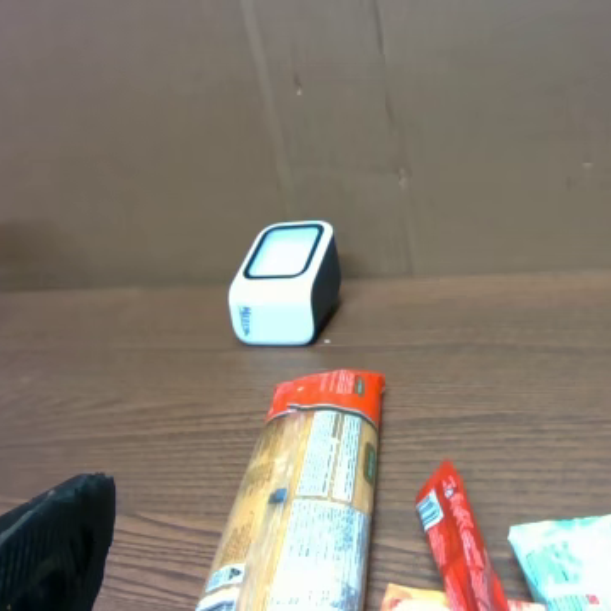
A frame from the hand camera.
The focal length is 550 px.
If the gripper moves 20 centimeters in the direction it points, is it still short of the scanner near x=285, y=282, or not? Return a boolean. true
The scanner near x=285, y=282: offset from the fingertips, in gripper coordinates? 3.7 inches to the left, then 5.1 inches down, then 16.5 inches forward
